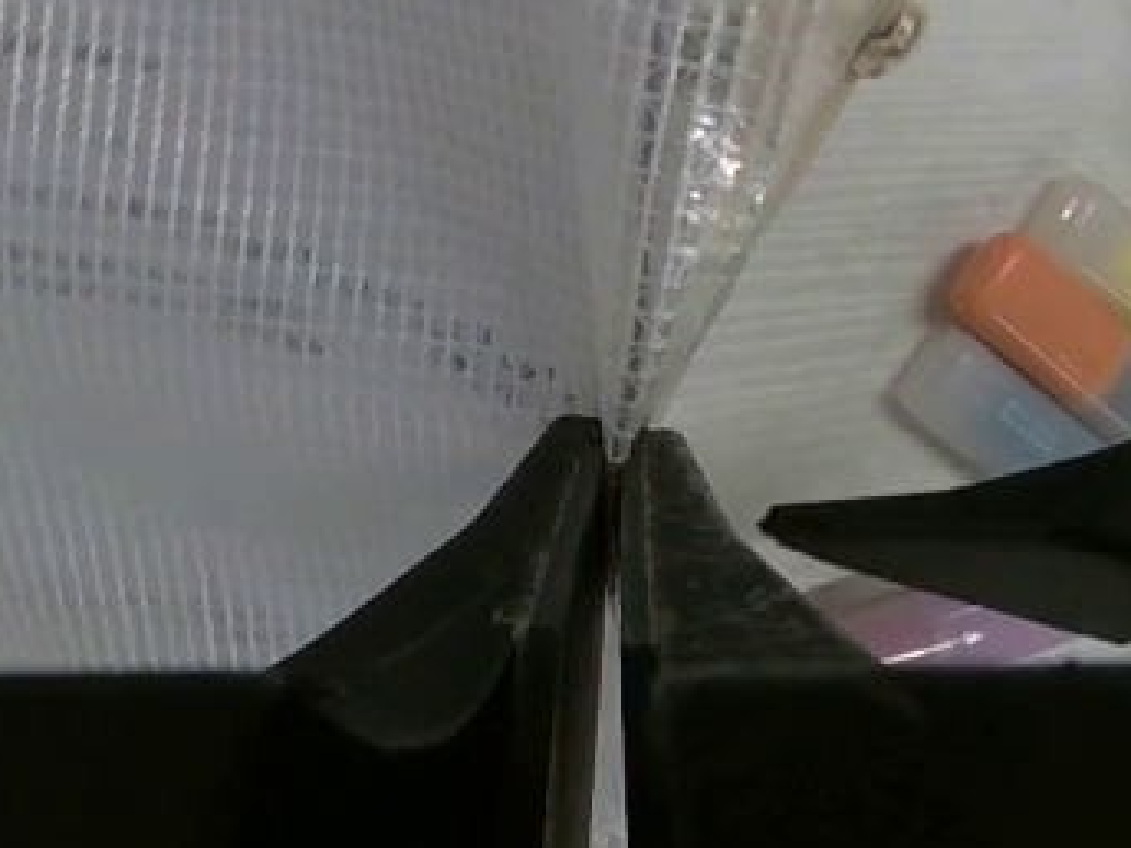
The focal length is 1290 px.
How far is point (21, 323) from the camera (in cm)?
25.0
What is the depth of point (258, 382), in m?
0.250
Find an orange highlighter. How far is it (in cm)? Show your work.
Pixel: (1024, 304)
Endpoints: (1043, 387), (1107, 307)
Apparent size = sqrt((1107 - 1043)^2 + (387 - 307)^2) = 102 px
Physical size: about 2.4 cm
Distance = focal length * physical size / apparent size = 1290 * 2.4 / 102 = 30.4 cm
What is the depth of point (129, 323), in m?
0.251
